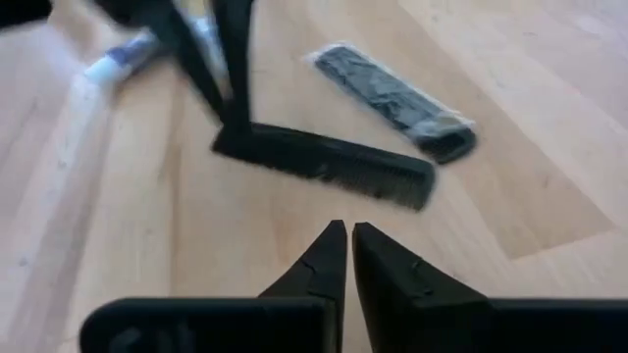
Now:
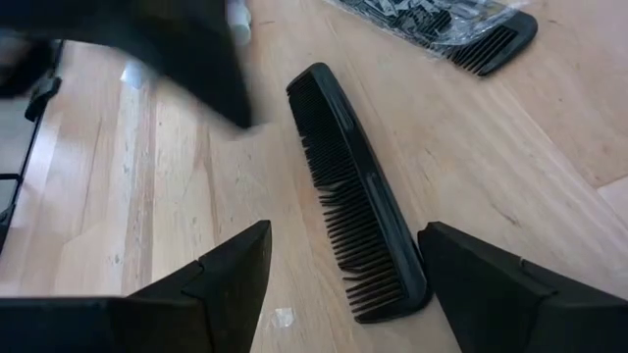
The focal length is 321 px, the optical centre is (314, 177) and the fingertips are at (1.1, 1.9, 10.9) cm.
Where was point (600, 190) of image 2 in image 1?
[513, 261]
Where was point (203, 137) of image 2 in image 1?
[173, 151]
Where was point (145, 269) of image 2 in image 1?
[67, 278]
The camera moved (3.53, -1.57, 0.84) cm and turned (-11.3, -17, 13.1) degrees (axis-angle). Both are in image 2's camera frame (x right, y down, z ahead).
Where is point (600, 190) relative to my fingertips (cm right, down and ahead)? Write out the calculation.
In image 1: (513, 261)
Lens distortion: small
Corrected for the turn = (513, 261) rotated by (11.3, 17, -13.1) degrees = (685, 138)
Shift in x = 685 - 600 = 85 px
Pixels from centre = 685 - 314 = 371 px
Depth = (focal length * move right - pixels from centre * move ahead) / shift = (321 * 3.53 - 371 * 0.84) / 85 = (1133.13 - 311.64) / 85 = 821.49 / 85 = 9.7 cm
Right of the camera = (x - centre x) * depth / focal length = (600 - 314) * 9.7 / 321 = 8.6 cm
Down from the camera = (y - centre y) * depth / focal length = (190 - 177) * 9.7 / 321 = 0.4 cm
From the fingertips = (right, down, depth) - fingertips = (8.6, 0.4, 9.7) - (1.1, 1.9, 10.9) = (7.5, -1.5, -1.2) cm
Would the fingertips close on that exact spot? no
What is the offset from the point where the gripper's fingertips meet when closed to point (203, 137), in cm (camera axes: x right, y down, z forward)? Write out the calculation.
In image 1: (173, 151)
Lens distortion: small
Corrected for the turn = (173, 151) rotated by (11.3, 17, -13.1) degrees = (265, 111)
Shift in x = 265 - 203 = 62 px
Pixels from centre = 265 - 314 = -49 px
Depth = (focal length * move right - pixels from centre * move ahead) / shift = (321 * 3.53 - (-49) * 0.84) / 62 = (1133.13 - (-41.16)) / 62 = 1174.29 / 62 = 18.9 cm
Right of the camera = (x - centre x) * depth / focal length = (203 - 314) * 18.9 / 321 = -6.5 cm
Down from the camera = (y - centre y) * depth / focal length = (137 - 177) * 18.9 / 321 = -2.4 cm
From the fingertips = (right, down, depth) - fingertips = (-6.5, -2.4, 18.9) - (1.1, 1.9, 10.9) = (-7.6, -4.3, 8.0) cm
Would the fingertips close on that exact spot? no
